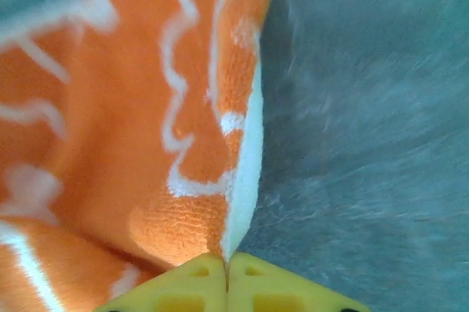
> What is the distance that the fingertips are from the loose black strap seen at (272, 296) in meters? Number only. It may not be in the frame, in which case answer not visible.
not visible
